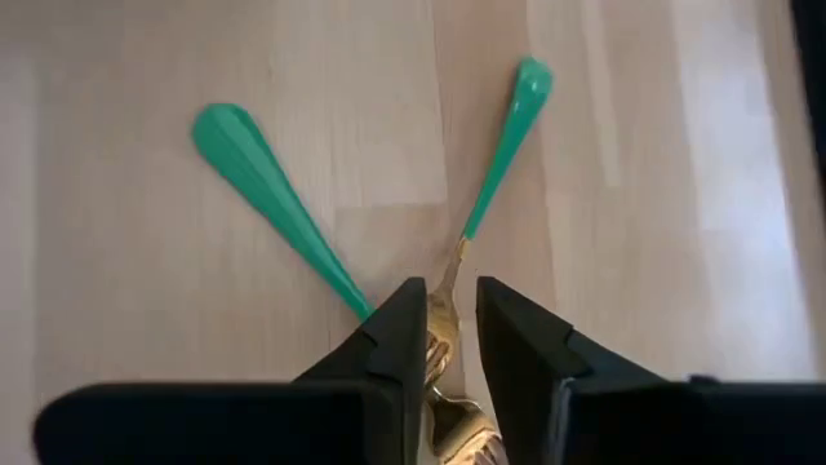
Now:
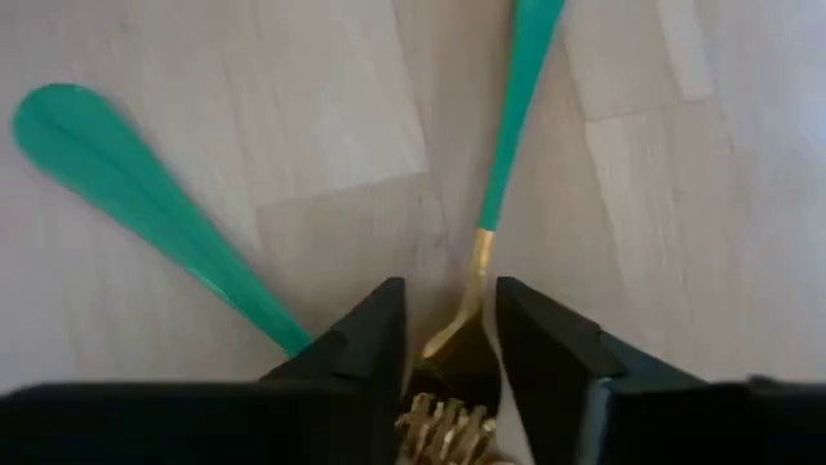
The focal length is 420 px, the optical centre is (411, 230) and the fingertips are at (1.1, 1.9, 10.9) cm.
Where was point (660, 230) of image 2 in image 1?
[582, 264]
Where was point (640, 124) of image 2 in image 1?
[579, 197]
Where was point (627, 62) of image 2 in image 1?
[576, 159]
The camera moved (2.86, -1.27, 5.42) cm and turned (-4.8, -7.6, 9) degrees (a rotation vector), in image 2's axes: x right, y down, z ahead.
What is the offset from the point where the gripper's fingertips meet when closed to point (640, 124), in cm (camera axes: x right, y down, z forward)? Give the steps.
In image 1: (579, 197)
Lens distortion: small
Corrected for the turn = (579, 197) rotated by (4.8, 7.6, -9) degrees = (639, 125)
Shift in x = 639 − 640 = -1 px, too small to triangulate
Estimated depth ≈ 12.2 cm
Right of the camera = (x − centre x) × depth / focal length = (640 − 411) × 12.2 / 420 = 6.7 cm
Down from the camera = (y − centre y) × depth / focal length = (124 − 230) × 12.2 / 420 = -3.1 cm
From the fingertips = (right, down, depth) − fingertips = (6.7, -3.1, 12.2) − (1.1, 1.9, 10.9) = (5.6, -5.0, 1.3) cm
Between the fingers? no
